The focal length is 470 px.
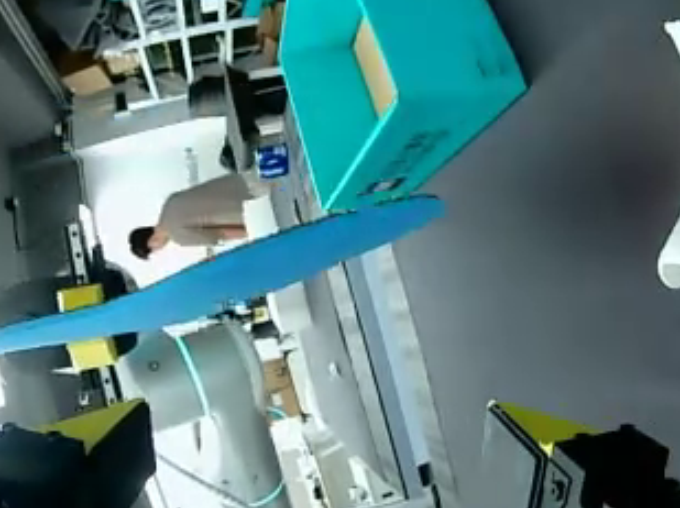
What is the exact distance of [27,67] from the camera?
3.534 m

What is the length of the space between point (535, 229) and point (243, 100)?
133.00 inches

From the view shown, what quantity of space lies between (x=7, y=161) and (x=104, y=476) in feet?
18.133

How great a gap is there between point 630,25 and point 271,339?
4.281m

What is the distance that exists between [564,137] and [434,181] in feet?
0.889

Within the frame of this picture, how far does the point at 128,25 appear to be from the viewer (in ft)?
10.502

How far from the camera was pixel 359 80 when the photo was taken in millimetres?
762

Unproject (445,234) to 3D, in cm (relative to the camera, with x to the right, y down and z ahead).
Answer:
(14.9, -2.7, 64.1)

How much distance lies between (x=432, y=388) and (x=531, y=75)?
0.611 metres

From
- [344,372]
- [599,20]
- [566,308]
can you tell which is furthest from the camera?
[344,372]

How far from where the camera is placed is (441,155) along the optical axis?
1.779 ft

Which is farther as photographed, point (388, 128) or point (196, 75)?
point (196, 75)

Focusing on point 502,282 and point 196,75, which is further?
point 196,75

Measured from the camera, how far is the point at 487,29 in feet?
1.286

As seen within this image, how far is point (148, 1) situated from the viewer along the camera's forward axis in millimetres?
3030

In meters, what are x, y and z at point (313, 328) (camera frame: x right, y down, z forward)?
(-0.114, 0.327, 2.005)

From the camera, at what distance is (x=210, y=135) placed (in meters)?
4.541

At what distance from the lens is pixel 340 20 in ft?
2.228

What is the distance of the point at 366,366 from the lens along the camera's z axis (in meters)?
1.285

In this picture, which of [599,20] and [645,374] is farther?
[645,374]

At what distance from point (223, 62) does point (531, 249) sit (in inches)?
173.47

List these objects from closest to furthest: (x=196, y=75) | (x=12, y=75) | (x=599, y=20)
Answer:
(x=599, y=20), (x=12, y=75), (x=196, y=75)

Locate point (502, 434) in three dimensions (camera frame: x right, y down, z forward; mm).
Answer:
(38, 42, 97)
